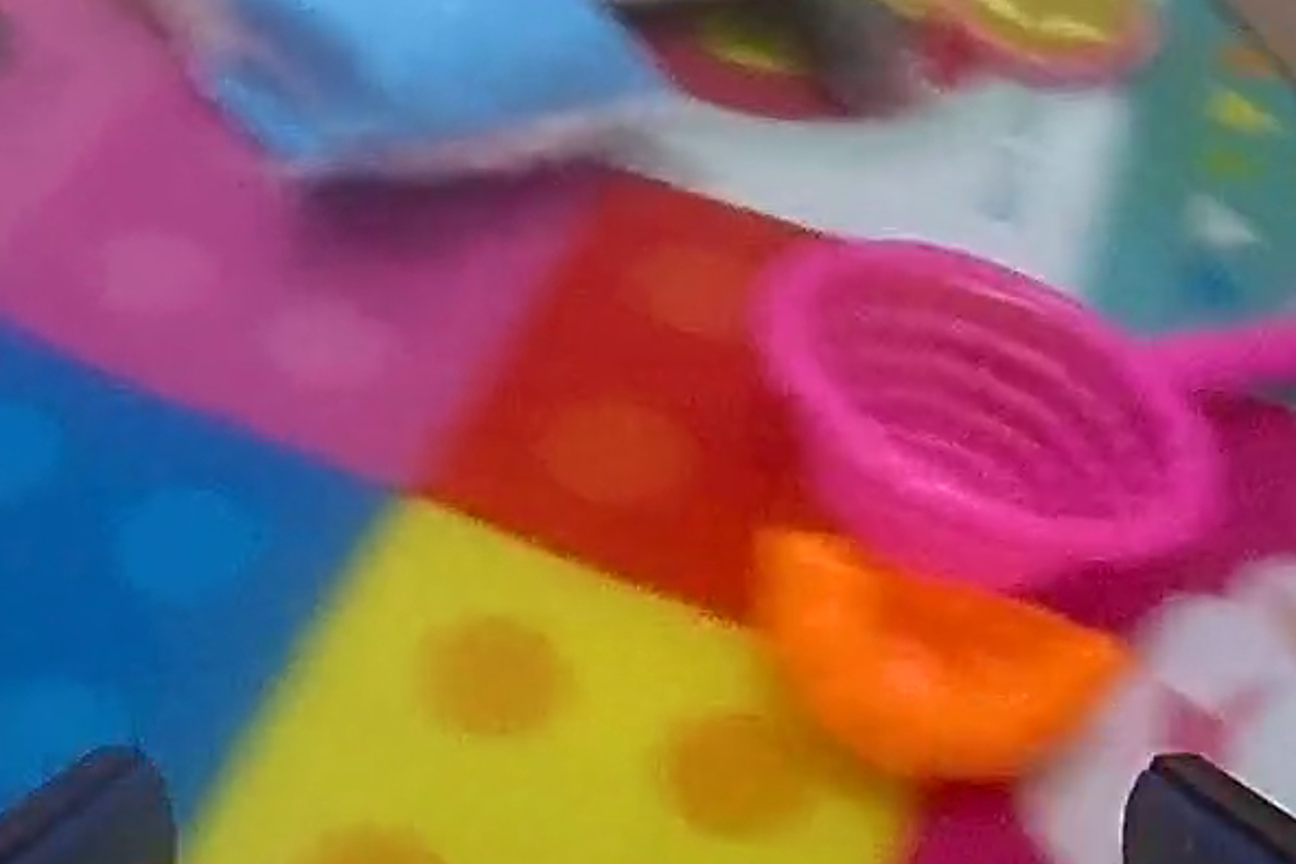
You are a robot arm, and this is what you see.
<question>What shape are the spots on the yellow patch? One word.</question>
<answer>Round</answer>
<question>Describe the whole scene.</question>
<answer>A blurry close view shows a bright patchwork surface with pink, red, blue and yellow squares, some of them spotted. A pink strainer-like toy with a handle lies on the right, next to a curved orange piece. A light blue object sits at the top left, and two dark gripper tips show in the bottom corners.</answer>
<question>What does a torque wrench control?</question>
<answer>How tightly a fastener is turned</answer>
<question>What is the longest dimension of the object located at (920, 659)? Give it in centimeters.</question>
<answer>5.5 cm</answer>
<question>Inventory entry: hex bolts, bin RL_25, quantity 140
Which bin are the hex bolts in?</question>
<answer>Bin RL_25</answer>
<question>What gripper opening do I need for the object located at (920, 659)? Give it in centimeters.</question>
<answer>3.1 cm</answer>
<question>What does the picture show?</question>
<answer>It shows a pink strainer-like toy, an orange piece and other colourful items on a bright, spotted patchwork surface.</answer>
